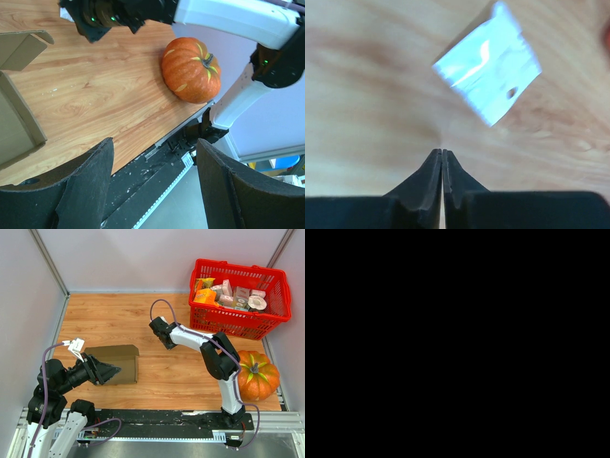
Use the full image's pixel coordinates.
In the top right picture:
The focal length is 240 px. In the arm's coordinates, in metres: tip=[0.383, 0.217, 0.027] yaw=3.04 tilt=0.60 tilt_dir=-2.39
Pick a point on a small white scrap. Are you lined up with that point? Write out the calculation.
Small white scrap: pixel (488, 79)
Going straight down, the gripper lands at: (428, 147)
Error right in the image ~ 0.040 m
Error up in the image ~ 0.043 m
Image right, in the arm's axes = (cos(yaw), sin(yaw)) = (cos(3.04), sin(3.04)) = (-0.995, 0.101)
Image up, in the arm's axes = (-sin(yaw), cos(yaw)) = (-0.101, -0.995)
Move = error right * image right + error up * image up = 0.040 * (-0.995, 0.101) + 0.043 * (-0.101, -0.995) = (-0.044, -0.039) m
New position = tip + move = (0.383, 0.217) + (-0.044, -0.039) = (0.339, 0.178) m
Distance to move = sqrt((-0.044)**2 + (-0.039)**2) = 0.059 m
Lined up (within 0.02 m)? 0.059 >= 0.02, so no
